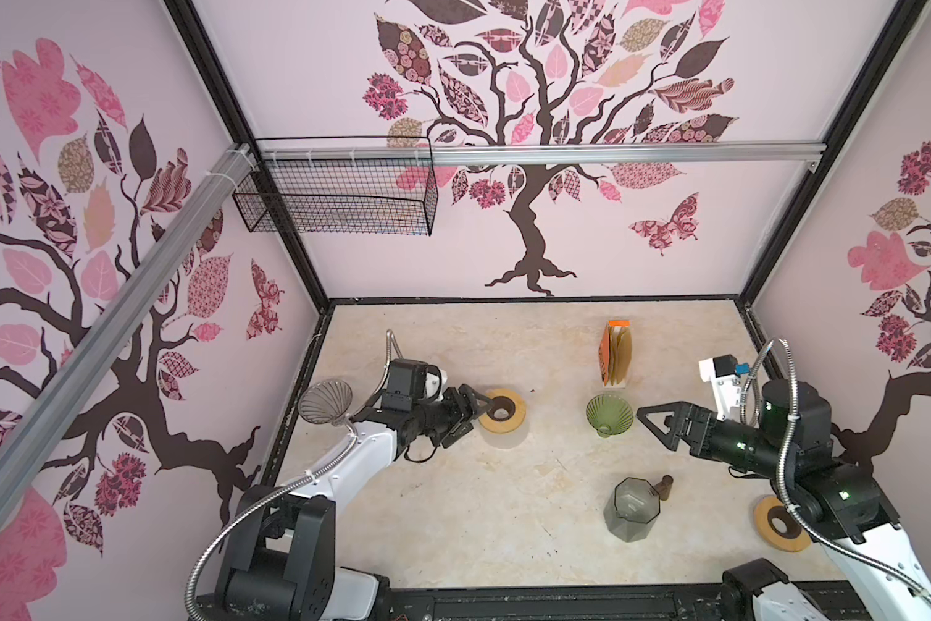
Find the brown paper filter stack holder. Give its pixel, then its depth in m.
(615, 349), 1.032 m
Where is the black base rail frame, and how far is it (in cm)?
(560, 619), 76.6 cm
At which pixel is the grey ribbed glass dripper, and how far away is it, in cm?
(322, 403), 96.8 cm
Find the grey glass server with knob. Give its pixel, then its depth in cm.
(633, 509), 91.7 cm
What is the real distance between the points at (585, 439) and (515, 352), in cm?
28.4
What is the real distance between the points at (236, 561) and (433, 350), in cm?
72.2
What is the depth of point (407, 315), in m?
1.21
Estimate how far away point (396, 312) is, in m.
1.21
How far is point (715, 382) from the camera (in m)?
0.62
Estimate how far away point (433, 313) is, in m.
1.21
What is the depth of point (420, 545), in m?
0.84
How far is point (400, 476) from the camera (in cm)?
91.6
